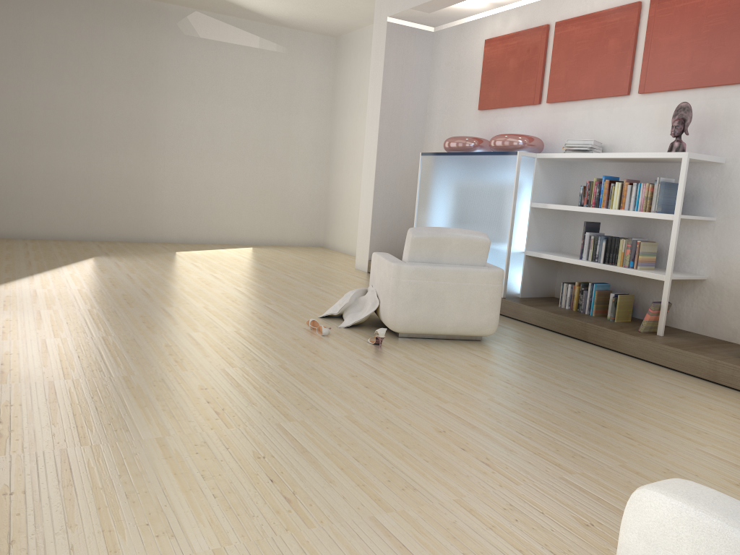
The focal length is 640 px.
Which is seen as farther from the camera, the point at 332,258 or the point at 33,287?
the point at 332,258

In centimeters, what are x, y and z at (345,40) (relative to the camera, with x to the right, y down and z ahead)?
(-40, -392, 1059)

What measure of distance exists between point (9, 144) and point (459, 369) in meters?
7.69

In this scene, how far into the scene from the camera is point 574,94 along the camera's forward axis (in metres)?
6.22

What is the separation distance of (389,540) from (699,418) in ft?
7.56

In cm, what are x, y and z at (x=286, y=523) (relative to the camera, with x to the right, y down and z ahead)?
(-28, 81, 212)

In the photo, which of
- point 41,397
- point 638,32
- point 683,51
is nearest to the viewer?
point 41,397

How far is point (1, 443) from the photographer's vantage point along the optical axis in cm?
255

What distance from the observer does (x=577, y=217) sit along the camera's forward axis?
6246mm

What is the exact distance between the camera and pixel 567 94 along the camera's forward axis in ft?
20.7

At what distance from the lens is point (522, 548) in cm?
208

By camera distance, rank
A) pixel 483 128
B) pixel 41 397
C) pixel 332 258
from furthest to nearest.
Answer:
pixel 332 258 > pixel 483 128 > pixel 41 397

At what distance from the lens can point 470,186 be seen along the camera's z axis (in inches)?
260

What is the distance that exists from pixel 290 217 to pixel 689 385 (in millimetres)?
7860

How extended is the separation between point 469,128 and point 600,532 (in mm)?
6122

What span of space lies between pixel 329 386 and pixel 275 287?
325 cm

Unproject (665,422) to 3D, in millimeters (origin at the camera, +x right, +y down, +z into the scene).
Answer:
(1581, 776, 3432)

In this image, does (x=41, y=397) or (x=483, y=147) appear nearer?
(x=41, y=397)

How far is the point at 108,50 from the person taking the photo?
30.4 ft

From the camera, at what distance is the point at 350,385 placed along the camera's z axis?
3.64m

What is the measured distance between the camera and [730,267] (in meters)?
4.91

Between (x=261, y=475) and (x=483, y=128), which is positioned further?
(x=483, y=128)

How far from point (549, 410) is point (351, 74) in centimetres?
812
